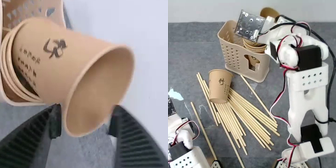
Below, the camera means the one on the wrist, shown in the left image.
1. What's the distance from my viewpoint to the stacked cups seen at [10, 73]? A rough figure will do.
184mm
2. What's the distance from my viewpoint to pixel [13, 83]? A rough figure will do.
186mm
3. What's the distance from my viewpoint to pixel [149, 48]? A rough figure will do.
371mm
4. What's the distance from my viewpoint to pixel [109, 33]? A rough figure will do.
407mm
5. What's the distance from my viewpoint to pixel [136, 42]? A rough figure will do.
381mm
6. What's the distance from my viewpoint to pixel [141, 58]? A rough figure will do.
388mm
